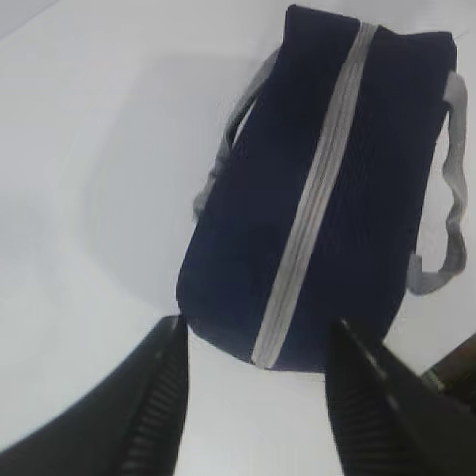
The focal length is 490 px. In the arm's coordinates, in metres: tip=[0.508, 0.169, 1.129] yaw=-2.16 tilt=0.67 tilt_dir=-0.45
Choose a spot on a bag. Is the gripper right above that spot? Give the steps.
Bag: at (350, 79)
Going straight down, the gripper lands at: (291, 366)
Error right in the picture: about 0.041 m
Error up in the picture: about 0.154 m
Picture right, in the arm's axes = (cos(yaw), sin(yaw)) = (cos(-2.16), sin(-2.16)) = (-0.556, -0.831)
Picture up, in the arm's axes = (-sin(yaw), cos(yaw)) = (0.831, -0.556)
Move = error right * picture right + error up * picture up = 0.041 * (-0.556, -0.831) + 0.154 * (0.831, -0.556) = (0.105, -0.120) m
Goal = tip + move = (0.508, 0.169) + (0.105, -0.120) = (0.613, 0.049) m
Distance to move = sqrt(0.105^2 + (-0.120)^2) = 0.159 m
Lined up (within 0.02 m)? 0.159 >= 0.02, so no
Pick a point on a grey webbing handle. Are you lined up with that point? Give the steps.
Grey webbing handle: at (422, 282)
Going straight down, the gripper lands at: (291, 366)
Error right in the picture: about 0.092 m
Error up in the picture: about 0.054 m
Picture right, in the arm's axes = (cos(yaw), sin(yaw)) = (cos(-2.16), sin(-2.16)) = (-0.556, -0.831)
Picture up, in the arm's axes = (-sin(yaw), cos(yaw)) = (0.831, -0.556)
Move = error right * picture right + error up * picture up = 0.092 * (-0.556, -0.831) + 0.054 * (0.831, -0.556) = (-0.006, -0.106) m
Goal = tip + move = (0.508, 0.169) + (-0.006, -0.106) = (0.502, 0.063) m
Distance to move = sqrt((-0.006)^2 + (-0.106)^2) = 0.106 m
Lined up (within 0.02 m)? 0.106 >= 0.02, so no
